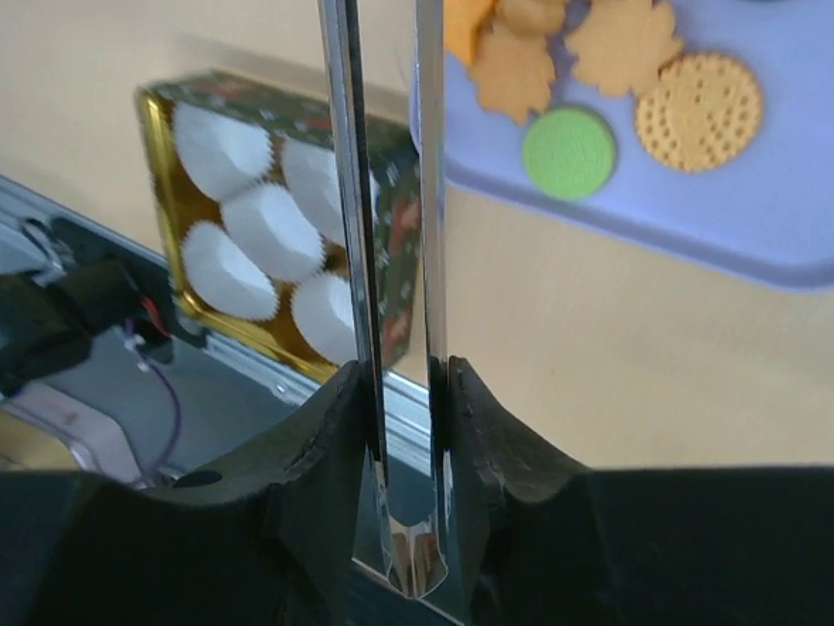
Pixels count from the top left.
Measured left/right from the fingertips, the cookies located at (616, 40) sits 3.1 inches to the right.
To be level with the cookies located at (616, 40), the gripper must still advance 5.3 inches.
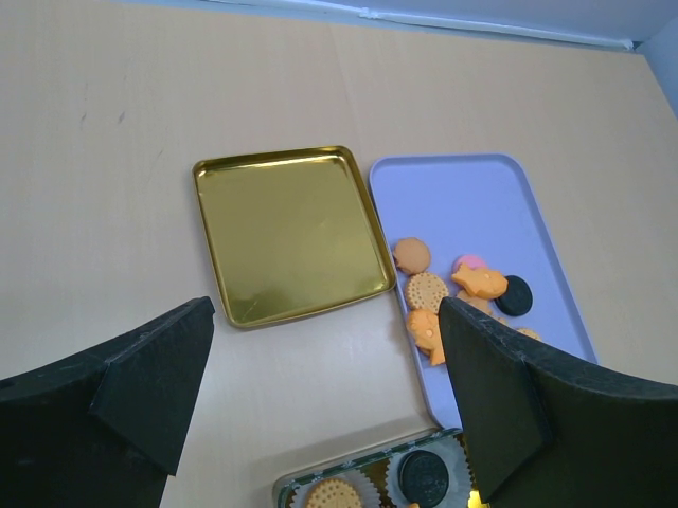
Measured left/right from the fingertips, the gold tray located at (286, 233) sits 1.9 inches to the left.
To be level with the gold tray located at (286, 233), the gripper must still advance 8.0 inches.
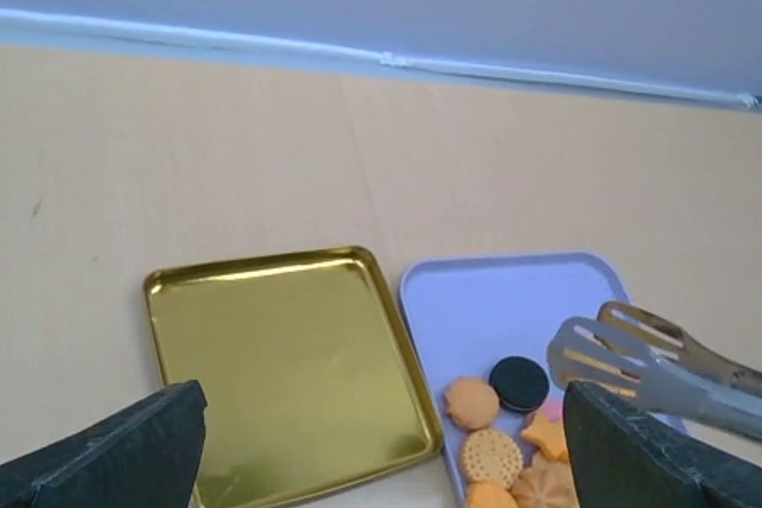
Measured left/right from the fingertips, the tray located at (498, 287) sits 3.2 inches to the right.
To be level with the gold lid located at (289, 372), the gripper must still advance 7.1 inches.
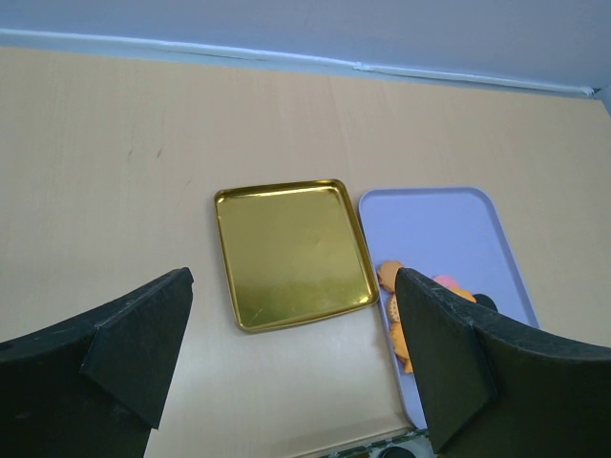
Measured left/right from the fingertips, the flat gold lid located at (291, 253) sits 0.5 inches to the left.
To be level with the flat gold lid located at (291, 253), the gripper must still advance 7.3 inches.
